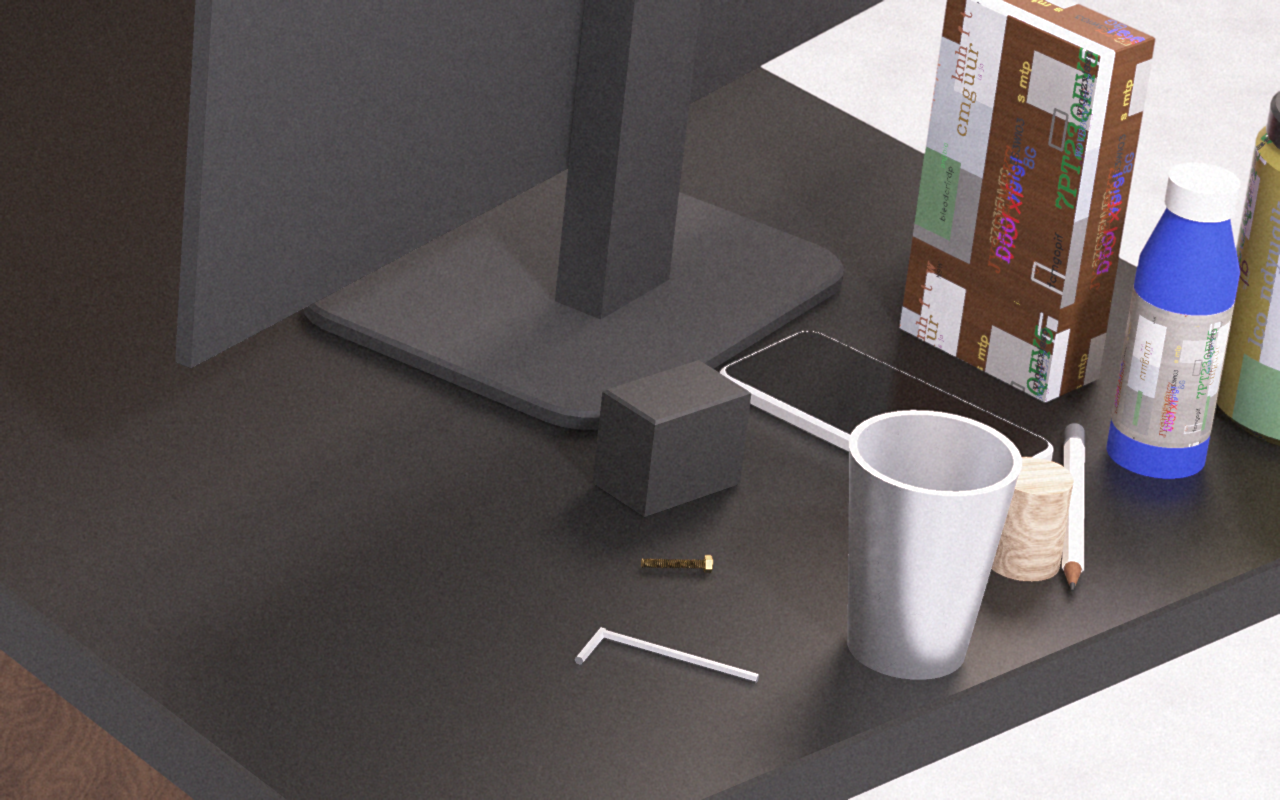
<question>Which of the hex key at x=664, y=653 and the surface at x=42, y=128 is the camera farther from?</question>
<answer>the surface at x=42, y=128</answer>
<question>How far does the camera sit from the surface at x=1057, y=411?</question>
<answer>6.4 ft</answer>
<question>Judging from the image, how far is the hex key at x=664, y=653 from the box at x=1026, y=189?</question>
<answer>1.0 ft</answer>
